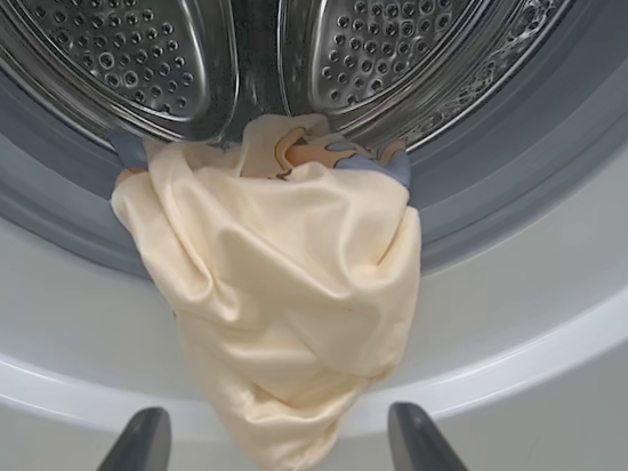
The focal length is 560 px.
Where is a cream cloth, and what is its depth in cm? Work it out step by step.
Position in the image: (276, 238)
Edges: (179, 330), (417, 215)
Size in the image = sqrt((417 - 179)**2 + (330 - 215)**2) = 264 px
True size ~ 8.5 cm
Depth = focal length * true size / size in the image = 560 * 8.5 / 264 = 18.0 cm
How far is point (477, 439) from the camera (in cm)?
27.3
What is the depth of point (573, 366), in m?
0.248
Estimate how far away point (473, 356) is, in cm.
23.9
